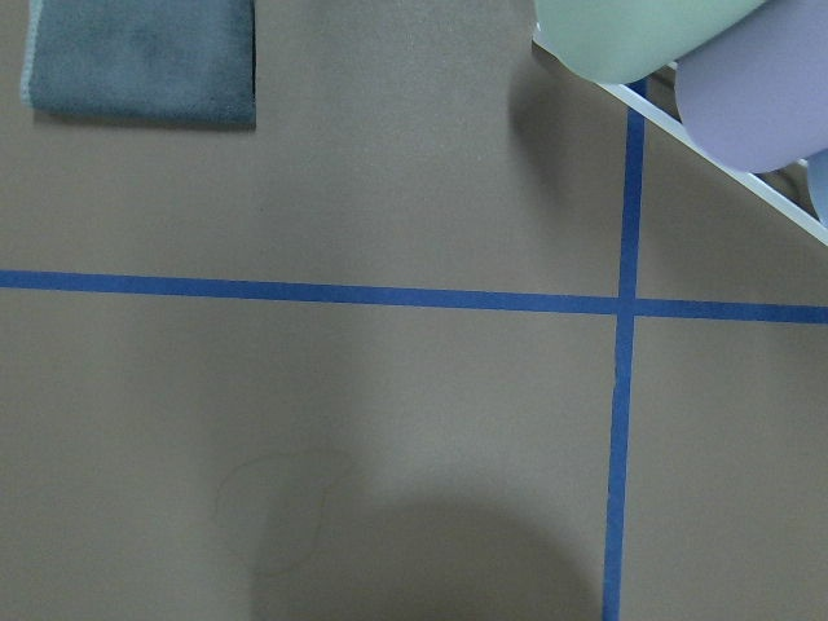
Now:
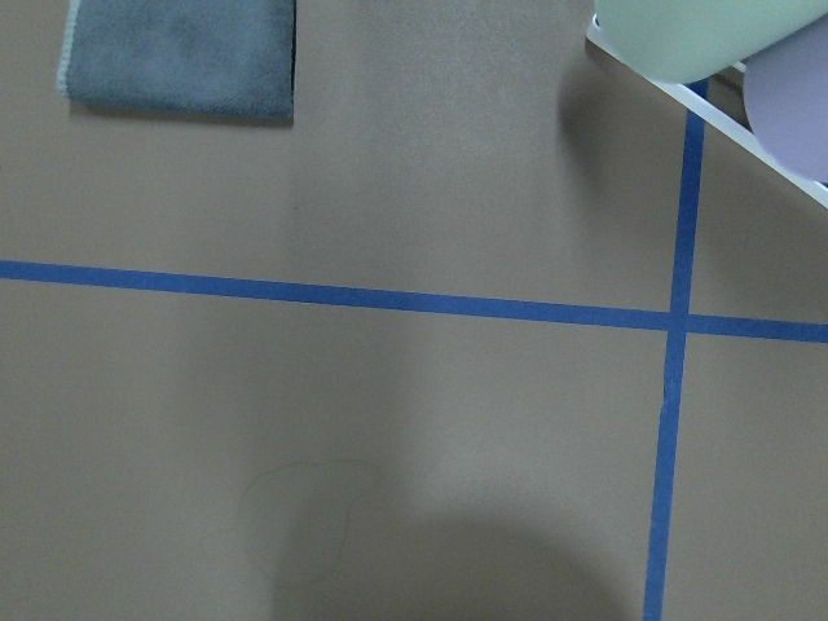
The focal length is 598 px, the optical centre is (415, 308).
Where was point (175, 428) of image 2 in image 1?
[150, 427]
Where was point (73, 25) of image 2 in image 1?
[34, 35]
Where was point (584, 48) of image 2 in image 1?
[530, 50]
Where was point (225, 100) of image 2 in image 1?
[188, 106]
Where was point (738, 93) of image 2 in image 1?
[673, 91]
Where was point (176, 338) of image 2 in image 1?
[148, 339]
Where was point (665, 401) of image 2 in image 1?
[617, 381]
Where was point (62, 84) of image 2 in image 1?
[26, 94]
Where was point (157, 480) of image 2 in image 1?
[134, 478]
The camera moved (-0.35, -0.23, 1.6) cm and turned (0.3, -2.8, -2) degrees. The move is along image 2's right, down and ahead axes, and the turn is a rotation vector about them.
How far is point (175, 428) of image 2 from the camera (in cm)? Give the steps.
In image 1: (150, 427)
Lens distortion: small
With the camera's turn undone = (150, 427) rotated by (-0.3, 2.8, 2) degrees = (180, 419)
Shift in y = 419 - 428 = -9 px, too small to triangulate
Depth by eye: about 33.0 cm
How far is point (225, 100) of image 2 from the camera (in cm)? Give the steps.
In image 1: (188, 106)
Lens distortion: small
With the camera's turn undone = (188, 106) rotated by (-0.3, 2.8, 2) degrees = (228, 106)
Shift in y = 106 - 100 = 6 px, too small to triangulate
Depth by eye: about 31.7 cm
